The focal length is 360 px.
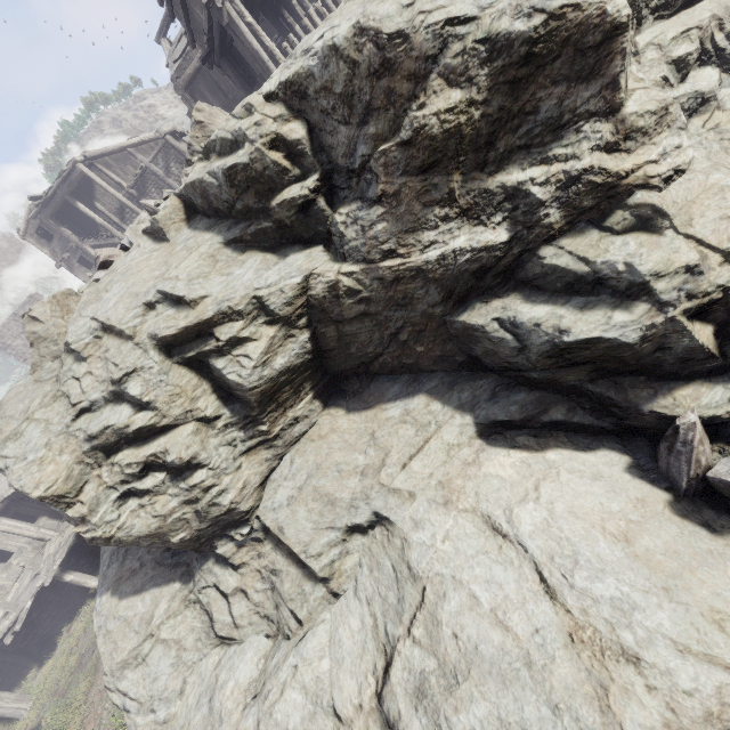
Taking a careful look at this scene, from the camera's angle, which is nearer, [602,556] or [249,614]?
[602,556]

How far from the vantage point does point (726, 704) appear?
108 inches

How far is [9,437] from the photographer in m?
5.57

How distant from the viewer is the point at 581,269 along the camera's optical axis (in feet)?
13.0

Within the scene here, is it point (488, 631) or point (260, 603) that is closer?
point (488, 631)

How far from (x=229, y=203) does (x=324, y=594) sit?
5.94 meters

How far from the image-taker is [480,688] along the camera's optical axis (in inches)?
134

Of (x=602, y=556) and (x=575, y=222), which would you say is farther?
(x=575, y=222)

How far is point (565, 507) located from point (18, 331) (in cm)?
4627

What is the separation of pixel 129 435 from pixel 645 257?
6849 mm

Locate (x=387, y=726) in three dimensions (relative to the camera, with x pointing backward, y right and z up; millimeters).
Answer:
(-3963, 241, -3920)

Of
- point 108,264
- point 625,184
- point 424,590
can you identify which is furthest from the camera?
point 108,264

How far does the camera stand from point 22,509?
17.2 meters

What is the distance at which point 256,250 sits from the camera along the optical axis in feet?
17.9

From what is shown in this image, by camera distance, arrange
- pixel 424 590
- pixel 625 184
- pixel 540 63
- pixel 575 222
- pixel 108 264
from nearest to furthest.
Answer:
pixel 540 63 → pixel 625 184 → pixel 575 222 → pixel 424 590 → pixel 108 264

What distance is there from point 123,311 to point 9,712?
19.3 meters

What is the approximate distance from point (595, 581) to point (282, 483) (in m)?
4.42

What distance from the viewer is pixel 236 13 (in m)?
9.91

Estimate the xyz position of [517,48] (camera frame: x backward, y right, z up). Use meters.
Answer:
(-3.36, 1.40, 2.91)

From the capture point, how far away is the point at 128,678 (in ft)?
21.8

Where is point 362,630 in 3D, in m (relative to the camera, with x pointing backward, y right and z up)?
(-4.87, -0.04, -3.54)

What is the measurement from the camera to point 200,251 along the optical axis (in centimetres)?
539

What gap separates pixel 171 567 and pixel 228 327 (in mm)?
5278
